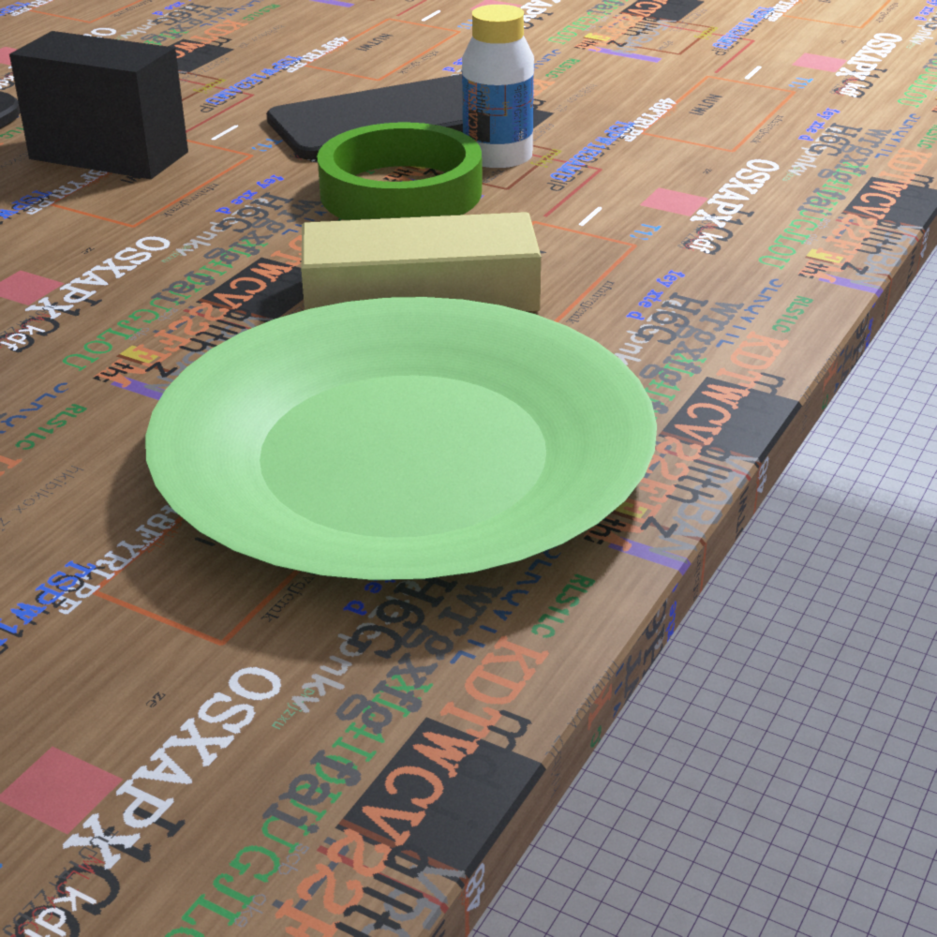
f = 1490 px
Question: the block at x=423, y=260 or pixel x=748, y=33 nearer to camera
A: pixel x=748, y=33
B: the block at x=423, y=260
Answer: B

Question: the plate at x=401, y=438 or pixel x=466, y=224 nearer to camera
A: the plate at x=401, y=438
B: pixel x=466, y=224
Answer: A

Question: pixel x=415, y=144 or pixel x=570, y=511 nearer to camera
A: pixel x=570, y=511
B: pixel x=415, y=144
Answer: A

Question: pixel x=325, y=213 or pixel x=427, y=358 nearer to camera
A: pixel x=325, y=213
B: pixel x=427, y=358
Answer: B

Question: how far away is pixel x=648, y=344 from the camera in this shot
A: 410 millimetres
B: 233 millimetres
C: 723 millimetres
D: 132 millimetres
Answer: C

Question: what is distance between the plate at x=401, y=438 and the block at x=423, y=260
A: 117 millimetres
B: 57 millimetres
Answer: A

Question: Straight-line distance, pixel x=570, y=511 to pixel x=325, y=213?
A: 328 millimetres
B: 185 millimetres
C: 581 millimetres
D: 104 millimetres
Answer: A

